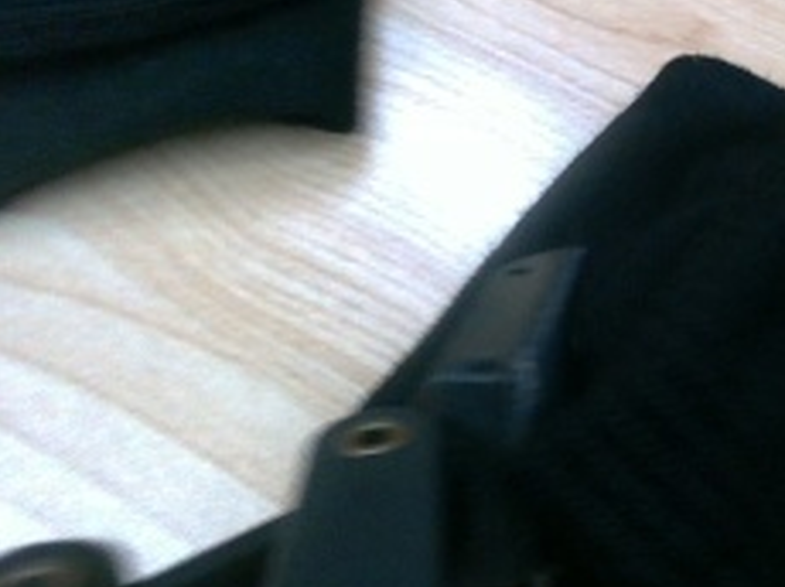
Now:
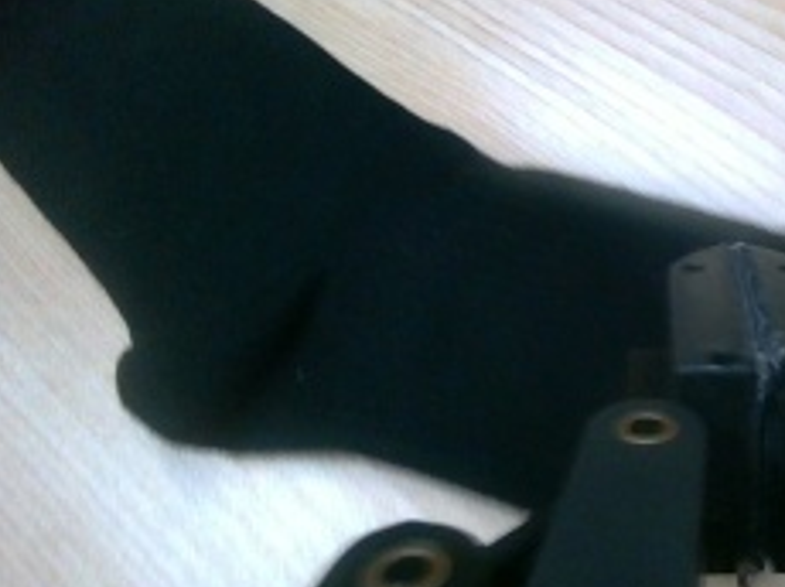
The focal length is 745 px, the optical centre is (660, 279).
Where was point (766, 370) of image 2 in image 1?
on the gripper
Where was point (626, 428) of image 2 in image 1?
on the gripper
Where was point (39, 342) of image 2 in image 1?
out of view
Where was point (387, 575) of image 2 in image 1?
on the gripper
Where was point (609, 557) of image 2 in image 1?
on the gripper
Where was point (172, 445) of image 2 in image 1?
out of view
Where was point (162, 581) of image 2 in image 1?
out of view
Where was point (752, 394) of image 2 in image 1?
on the gripper
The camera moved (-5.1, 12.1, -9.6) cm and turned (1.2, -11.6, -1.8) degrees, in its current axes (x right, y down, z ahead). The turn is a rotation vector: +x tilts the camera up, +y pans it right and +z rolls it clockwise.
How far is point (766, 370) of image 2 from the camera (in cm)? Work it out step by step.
In image 1: it moves with the camera, so can't triangulate
Depth ~ 8.0 cm
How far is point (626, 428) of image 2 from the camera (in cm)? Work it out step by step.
In image 1: it moves with the camera, so can't triangulate
Depth ~ 7.3 cm
